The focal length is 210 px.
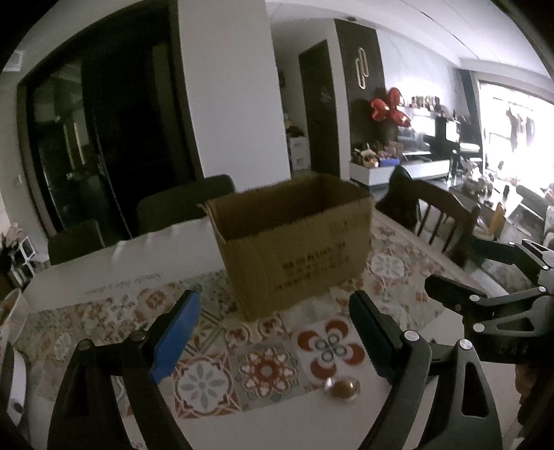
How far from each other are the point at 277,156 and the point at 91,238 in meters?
1.23

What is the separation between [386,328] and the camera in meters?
0.08

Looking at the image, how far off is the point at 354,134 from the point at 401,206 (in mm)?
2035

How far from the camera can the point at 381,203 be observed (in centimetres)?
66.5

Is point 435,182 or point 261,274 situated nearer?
point 261,274

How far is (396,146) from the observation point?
218.9cm

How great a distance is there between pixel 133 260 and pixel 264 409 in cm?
50.9

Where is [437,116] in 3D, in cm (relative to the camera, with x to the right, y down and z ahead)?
(265.6, -193.4, 229.2)

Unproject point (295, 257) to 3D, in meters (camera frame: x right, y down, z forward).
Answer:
(0.027, 0.029, 0.274)

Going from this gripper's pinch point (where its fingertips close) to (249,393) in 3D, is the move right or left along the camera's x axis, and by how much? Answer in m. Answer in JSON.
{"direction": "left", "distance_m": 0.031}

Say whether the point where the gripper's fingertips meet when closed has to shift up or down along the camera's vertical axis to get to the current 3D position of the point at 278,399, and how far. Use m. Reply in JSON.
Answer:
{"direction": "down", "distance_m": 0.160}

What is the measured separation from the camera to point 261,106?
3.943 feet

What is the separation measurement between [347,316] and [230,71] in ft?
4.63

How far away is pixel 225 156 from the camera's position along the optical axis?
1293 millimetres

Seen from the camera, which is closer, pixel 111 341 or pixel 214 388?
pixel 214 388

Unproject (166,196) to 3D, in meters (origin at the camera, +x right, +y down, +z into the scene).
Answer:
(-0.367, -0.131, 0.650)

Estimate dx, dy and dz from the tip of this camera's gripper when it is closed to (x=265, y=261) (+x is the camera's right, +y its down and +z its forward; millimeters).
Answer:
(-10, -3, 127)

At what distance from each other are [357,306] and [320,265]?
0.652ft

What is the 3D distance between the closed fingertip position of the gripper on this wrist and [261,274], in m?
0.14

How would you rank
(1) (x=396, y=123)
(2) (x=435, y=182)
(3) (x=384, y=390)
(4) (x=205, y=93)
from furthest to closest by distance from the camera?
1. (2) (x=435, y=182)
2. (1) (x=396, y=123)
3. (4) (x=205, y=93)
4. (3) (x=384, y=390)

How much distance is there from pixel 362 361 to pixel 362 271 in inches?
6.91

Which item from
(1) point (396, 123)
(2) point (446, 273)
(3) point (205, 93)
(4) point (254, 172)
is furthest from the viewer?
(1) point (396, 123)

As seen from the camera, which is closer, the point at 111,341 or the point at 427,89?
the point at 111,341

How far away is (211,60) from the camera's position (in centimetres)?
94.1

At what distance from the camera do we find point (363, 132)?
7.410 ft

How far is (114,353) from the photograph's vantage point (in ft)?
0.20

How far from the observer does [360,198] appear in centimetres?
31.7
